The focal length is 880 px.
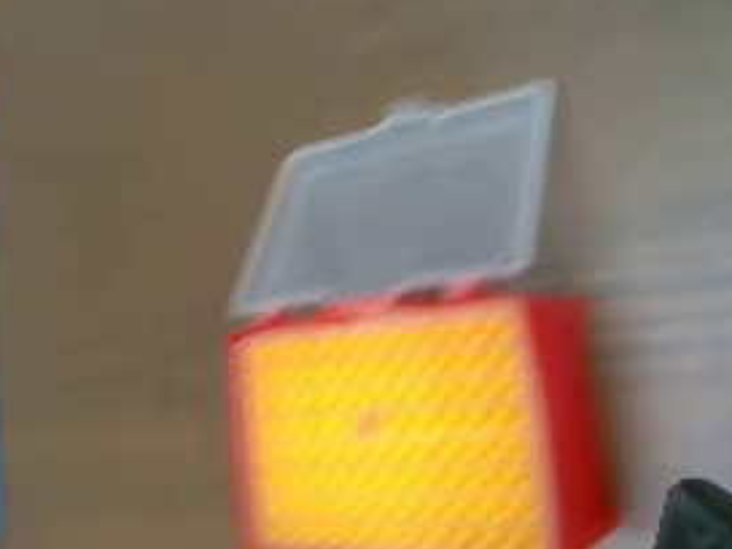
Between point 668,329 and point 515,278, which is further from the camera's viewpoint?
point 515,278

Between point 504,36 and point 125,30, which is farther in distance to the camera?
point 125,30

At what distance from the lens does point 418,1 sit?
36.6 cm

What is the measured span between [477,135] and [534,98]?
1.04 inches

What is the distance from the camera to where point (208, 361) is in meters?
0.424

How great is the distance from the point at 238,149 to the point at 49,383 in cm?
18.2

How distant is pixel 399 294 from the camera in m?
0.303

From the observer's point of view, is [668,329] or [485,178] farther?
[485,178]

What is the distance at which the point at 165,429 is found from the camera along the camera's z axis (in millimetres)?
438

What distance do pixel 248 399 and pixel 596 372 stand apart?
0.415ft

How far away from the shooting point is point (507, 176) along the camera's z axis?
34.0cm

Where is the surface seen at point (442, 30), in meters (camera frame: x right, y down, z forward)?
(0.031, -0.100, 0.359)

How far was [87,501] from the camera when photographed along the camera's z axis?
467mm

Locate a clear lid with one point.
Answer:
[394, 203]

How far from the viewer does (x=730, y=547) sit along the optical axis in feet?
0.283

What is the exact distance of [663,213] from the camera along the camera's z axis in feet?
1.013

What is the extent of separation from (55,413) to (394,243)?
0.781ft

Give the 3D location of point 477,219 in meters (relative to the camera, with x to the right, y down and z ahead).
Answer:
(0.043, -0.022, 0.347)
